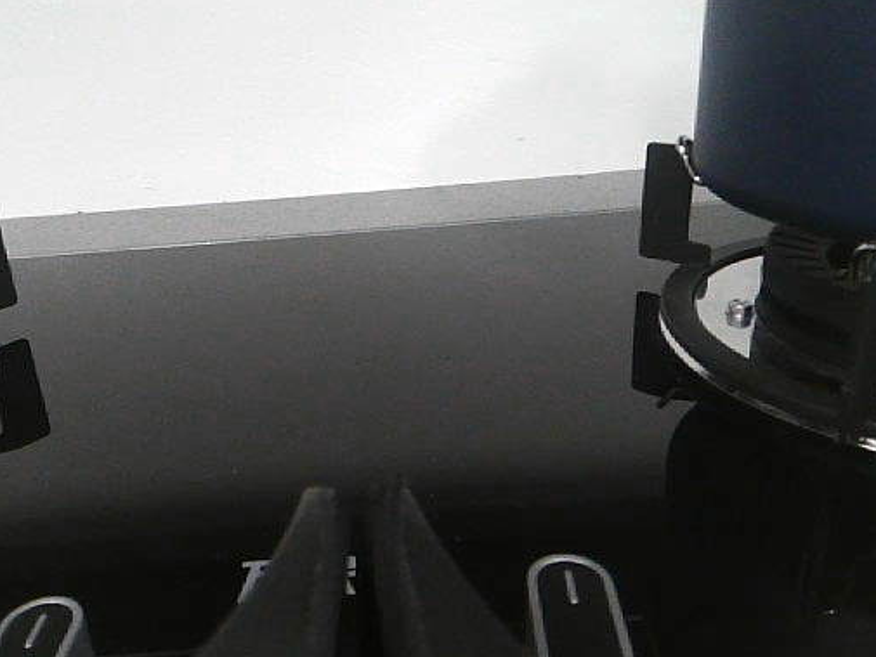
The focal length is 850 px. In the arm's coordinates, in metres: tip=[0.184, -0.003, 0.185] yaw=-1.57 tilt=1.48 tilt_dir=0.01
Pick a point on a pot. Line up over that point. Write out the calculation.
Pot: pixel (807, 84)
Going straight down, the gripper lands: below the image
Offset right in the image ≈ 0.127 m
Offset up in the image ≈ 0.146 m
Image right, in the arm's axes = (cos(yaw), sin(yaw)) = (cos(-1.57), sin(-1.57)) = (0.001, -1.000)
Image up, in the arm's axes = (-sin(yaw), cos(yaw)) = (1.000, 0.001)
Move = offset right × image right + offset up × image up = 0.127 × (0.001, -1.000) + 0.146 × (1.000, 0.001) = (0.146, -0.127) m
Goal = tip + move = (0.184, -0.003) + (0.146, -0.127) = (0.330, -0.130) m
Distance to move = √(0.146² + (-0.127)²) = 0.194 m
Already lined up (within 0.02 m)? 0.194 ≥ 0.02, so no
